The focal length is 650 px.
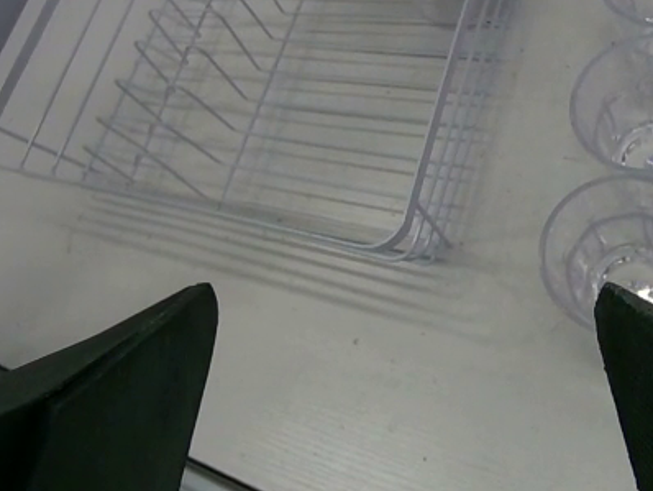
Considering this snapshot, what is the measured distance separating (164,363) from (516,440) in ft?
1.030

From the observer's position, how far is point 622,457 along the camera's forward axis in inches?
13.91

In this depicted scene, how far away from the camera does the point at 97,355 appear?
0.104 meters

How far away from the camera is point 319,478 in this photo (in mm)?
441

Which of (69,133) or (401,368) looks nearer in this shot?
(401,368)

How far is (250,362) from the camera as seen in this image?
496mm

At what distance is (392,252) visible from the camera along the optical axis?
1.515 feet

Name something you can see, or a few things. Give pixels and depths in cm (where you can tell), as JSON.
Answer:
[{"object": "desk", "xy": [361, 419], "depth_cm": 43.8}, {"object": "rack", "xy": [468, 41]}]

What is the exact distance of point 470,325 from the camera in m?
0.419

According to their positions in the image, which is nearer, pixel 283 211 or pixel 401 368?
pixel 401 368

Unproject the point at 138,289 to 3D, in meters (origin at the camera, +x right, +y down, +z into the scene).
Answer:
(-0.157, 0.036, 0.573)

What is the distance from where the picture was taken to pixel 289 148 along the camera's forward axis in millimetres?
538

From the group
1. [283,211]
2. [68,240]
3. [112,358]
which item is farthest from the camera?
[68,240]

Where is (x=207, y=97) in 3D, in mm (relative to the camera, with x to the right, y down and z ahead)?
(-109, -137, 605)

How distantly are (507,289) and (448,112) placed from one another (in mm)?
144

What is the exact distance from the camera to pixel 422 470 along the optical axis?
0.409 metres

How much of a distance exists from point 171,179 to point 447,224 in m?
0.270

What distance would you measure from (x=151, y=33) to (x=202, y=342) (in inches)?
23.56
